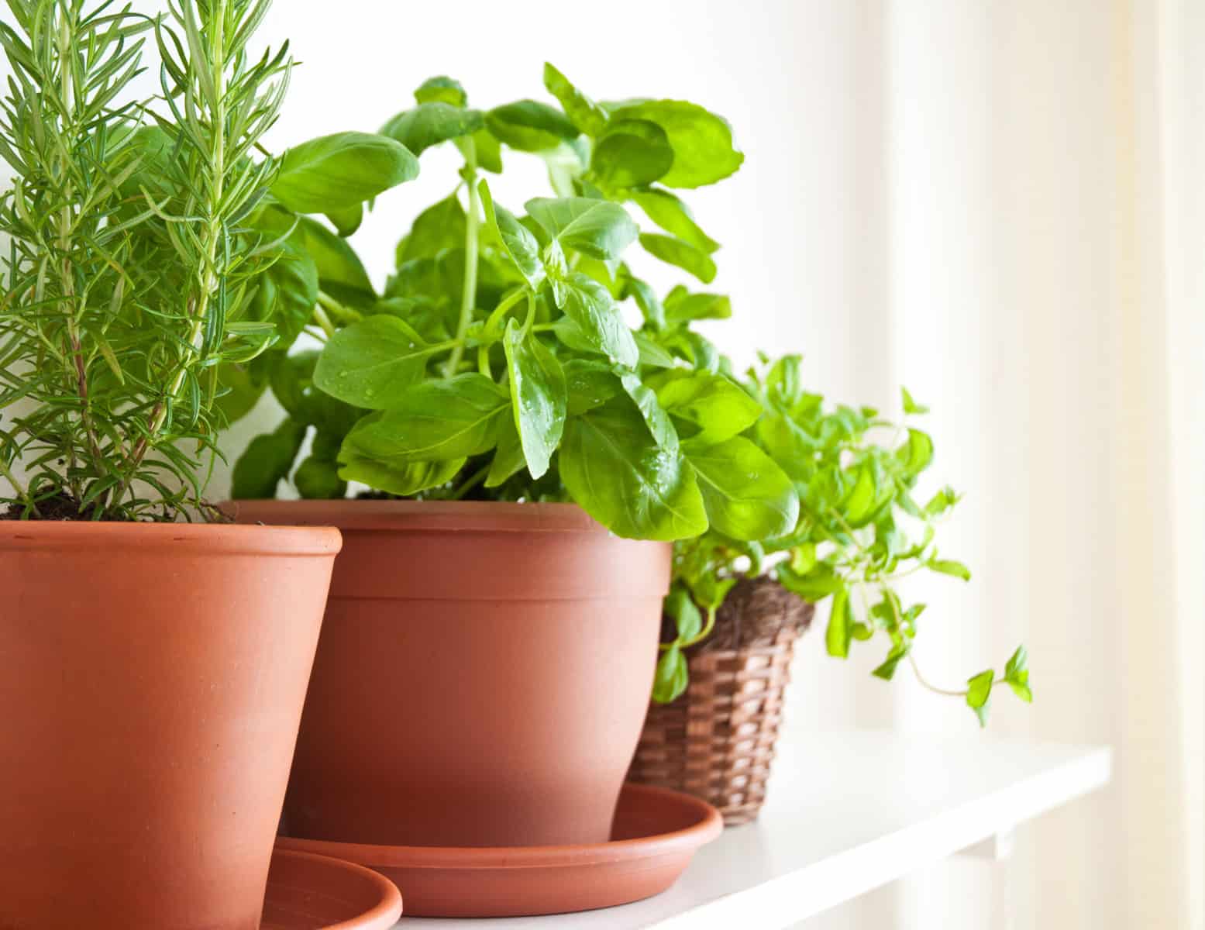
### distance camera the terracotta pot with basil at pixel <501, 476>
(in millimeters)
671 mm.

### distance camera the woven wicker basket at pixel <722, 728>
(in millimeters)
858 mm.

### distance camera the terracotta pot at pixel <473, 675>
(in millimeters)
680 mm.

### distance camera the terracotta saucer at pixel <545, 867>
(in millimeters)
666 mm.

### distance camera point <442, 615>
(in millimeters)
680 mm.

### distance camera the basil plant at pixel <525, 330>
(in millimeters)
657 mm.

